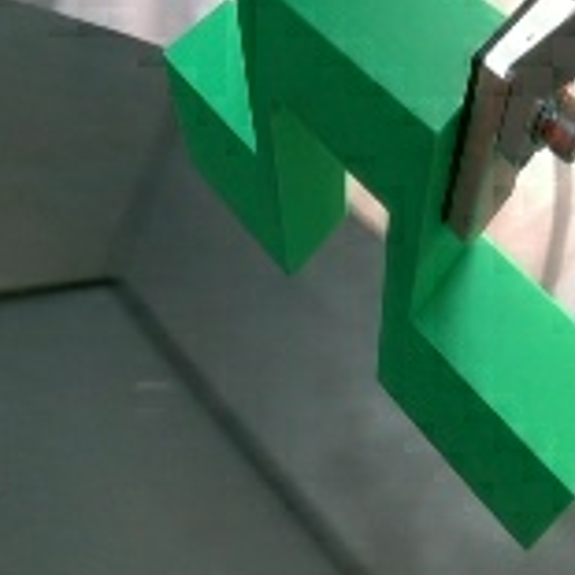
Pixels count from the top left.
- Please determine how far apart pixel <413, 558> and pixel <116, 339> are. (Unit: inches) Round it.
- ~12 in
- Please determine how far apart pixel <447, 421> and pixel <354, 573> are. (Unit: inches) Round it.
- ~13 in
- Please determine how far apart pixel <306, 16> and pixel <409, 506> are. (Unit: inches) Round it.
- ~16 in
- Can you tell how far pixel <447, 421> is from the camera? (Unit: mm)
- ~156 mm
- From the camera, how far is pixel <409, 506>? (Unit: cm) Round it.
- ~47 cm
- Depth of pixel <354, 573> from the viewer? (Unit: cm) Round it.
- ~46 cm
